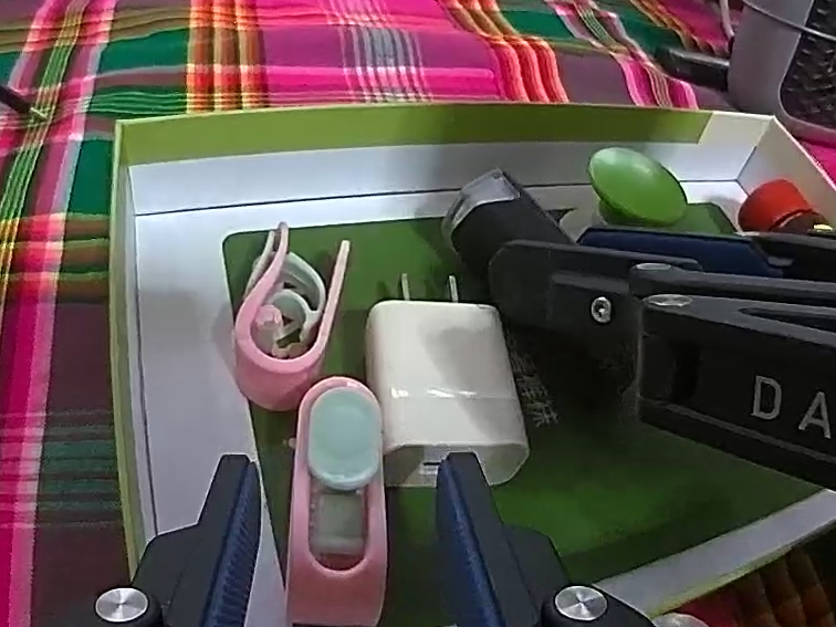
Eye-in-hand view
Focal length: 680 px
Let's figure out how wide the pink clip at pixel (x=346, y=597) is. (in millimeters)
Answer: 18 millimeters.
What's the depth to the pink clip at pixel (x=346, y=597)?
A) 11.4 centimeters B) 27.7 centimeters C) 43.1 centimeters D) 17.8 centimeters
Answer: A
